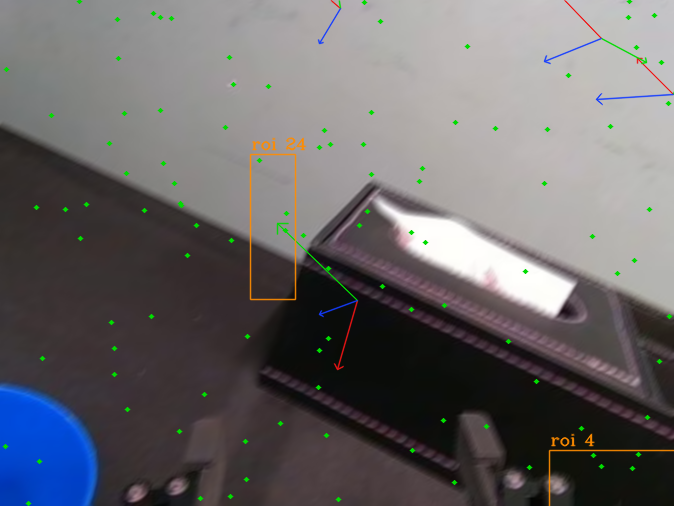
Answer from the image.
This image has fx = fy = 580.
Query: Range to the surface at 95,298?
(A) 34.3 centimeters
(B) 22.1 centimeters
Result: A
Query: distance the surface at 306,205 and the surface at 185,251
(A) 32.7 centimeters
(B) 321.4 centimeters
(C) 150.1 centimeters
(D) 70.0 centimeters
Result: A
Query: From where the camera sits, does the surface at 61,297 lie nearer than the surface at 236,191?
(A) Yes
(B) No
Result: A
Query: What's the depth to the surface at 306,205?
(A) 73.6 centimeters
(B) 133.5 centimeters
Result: A
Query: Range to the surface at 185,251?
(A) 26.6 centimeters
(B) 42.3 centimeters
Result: B
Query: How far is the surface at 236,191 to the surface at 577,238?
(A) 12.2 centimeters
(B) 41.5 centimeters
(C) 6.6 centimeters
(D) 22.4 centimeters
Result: B
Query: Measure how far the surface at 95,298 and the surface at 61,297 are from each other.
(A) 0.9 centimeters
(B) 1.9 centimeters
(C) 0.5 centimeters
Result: B
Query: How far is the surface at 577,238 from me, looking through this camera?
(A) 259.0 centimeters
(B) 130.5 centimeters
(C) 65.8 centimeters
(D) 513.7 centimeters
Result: C
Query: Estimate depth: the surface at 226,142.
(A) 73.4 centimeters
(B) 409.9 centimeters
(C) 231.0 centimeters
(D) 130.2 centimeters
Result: A
